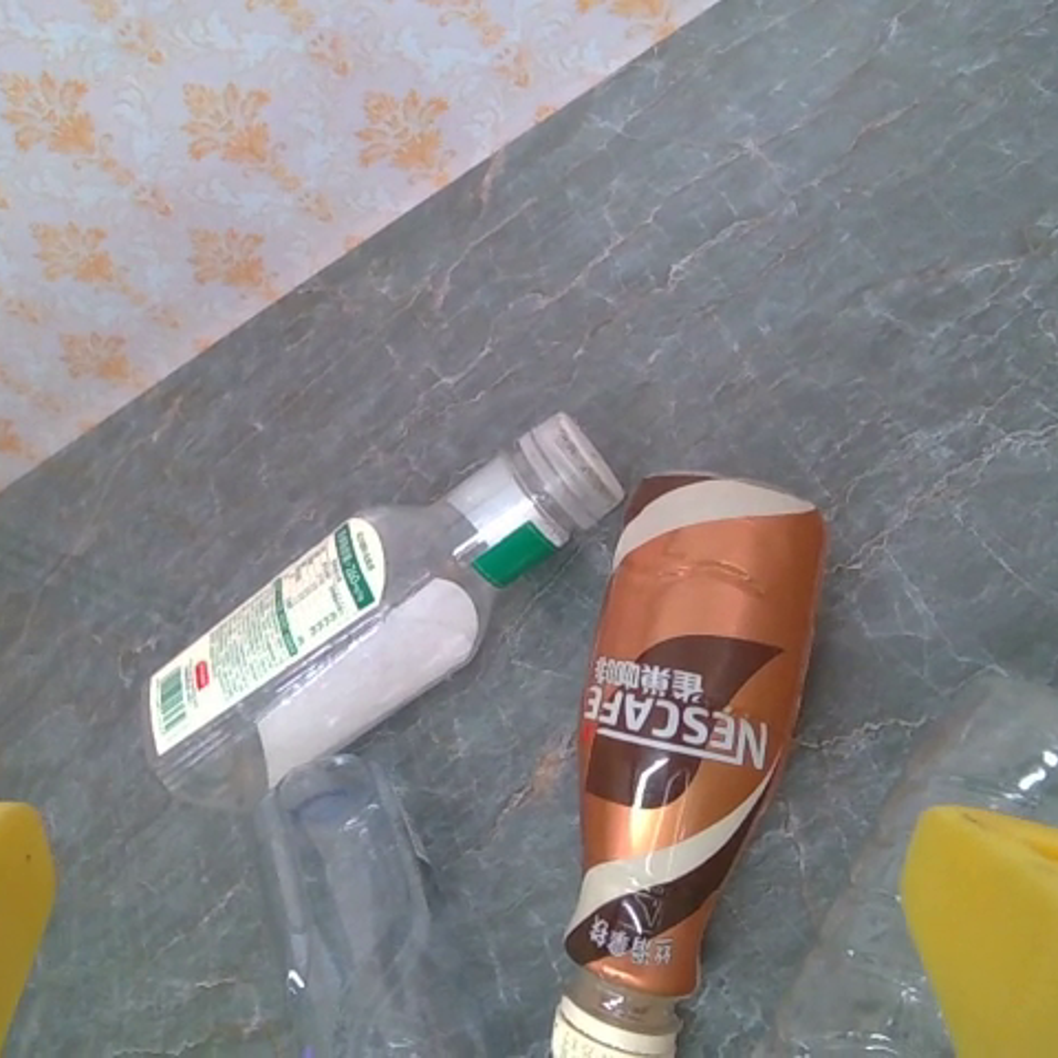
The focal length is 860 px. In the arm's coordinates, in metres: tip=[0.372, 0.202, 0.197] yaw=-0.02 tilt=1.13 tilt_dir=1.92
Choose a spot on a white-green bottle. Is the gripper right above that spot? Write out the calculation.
White-green bottle: pixel (380, 611)
Where the gripper would land: (842, 938)
Gap right in the picture ≈ -0.131 m
Gap up in the picture ≈ 0.110 m
Picture right, in the arm's axes = (cos(yaw), sin(yaw)) = (cos(-0.02), sin(-0.02)) = (1.000, -0.020)
Picture up, in the arm's axes = (-sin(yaw), cos(yaw)) = (0.020, 1.000)
Move = gap right · picture right + gap up · picture up = -0.131 · (1.000, -0.020) + 0.110 · (0.020, 1.000) = (-0.129, 0.113) m
Target = tip + move = (0.372, 0.202) + (-0.129, 0.113) = (0.243, 0.315) m
Distance to move = √((-0.129)² + 0.113²) = 0.171 m
Lined up (within 0.02 m)? 0.171 ≥ 0.02, so no
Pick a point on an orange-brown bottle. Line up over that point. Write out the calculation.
Orange-brown bottle: pixel (702, 644)
Where the gripper would land: (842, 938)
Gap right in the picture ≈ -0.020 m
Gap up in the picture ≈ 0.071 m
Picture right, in the arm's axes = (cos(yaw), sin(yaw)) = (cos(-0.02), sin(-0.02)) = (1.000, -0.020)
Picture up, in the arm's axes = (-sin(yaw), cos(yaw)) = (0.020, 1.000)
Move = gap right · picture right + gap up · picture up = -0.020 · (1.000, -0.020) + 0.071 · (0.020, 1.000) = (-0.019, 0.071) m
Target = tip + move = (0.372, 0.202) + (-0.019, 0.071) = (0.353, 0.273) m
Distance to move = √((-0.019)² + 0.071²) = 0.073 m
Lined up before the move (within 0.02 m)? 0.073 ≥ 0.02, so no
